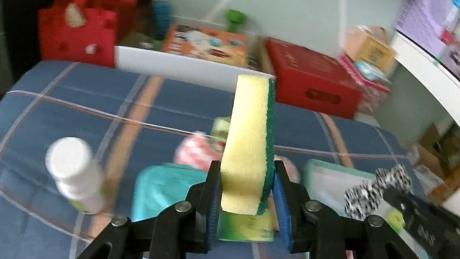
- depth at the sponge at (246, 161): 11.1 centimeters
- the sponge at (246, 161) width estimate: 2.6 centimeters
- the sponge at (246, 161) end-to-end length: 9.2 centimeters
